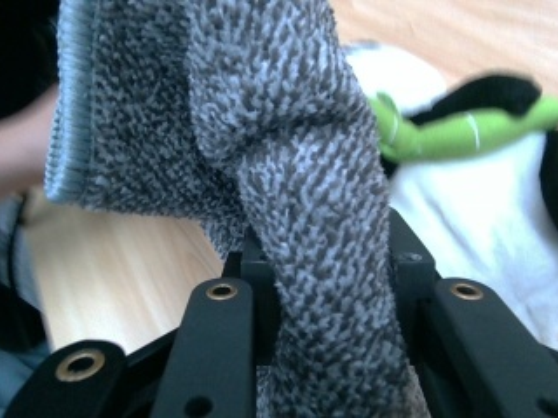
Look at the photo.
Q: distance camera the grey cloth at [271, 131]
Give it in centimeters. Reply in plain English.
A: From the viewpoint of this photo, the grey cloth at [271, 131] is 7.4 centimeters away.
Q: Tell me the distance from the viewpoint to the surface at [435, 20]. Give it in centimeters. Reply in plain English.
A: Along the camera's viewing axis, the surface at [435, 20] is 35.0 centimeters out.
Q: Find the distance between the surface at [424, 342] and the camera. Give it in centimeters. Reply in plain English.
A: The depth of the surface at [424, 342] is 7.3 centimeters.
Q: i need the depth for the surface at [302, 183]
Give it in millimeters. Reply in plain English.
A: The estimated depth of the surface at [302, 183] from the camera is 72 millimeters.
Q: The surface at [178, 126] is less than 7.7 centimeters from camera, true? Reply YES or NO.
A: NO
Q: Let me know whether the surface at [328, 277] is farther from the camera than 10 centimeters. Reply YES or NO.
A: NO
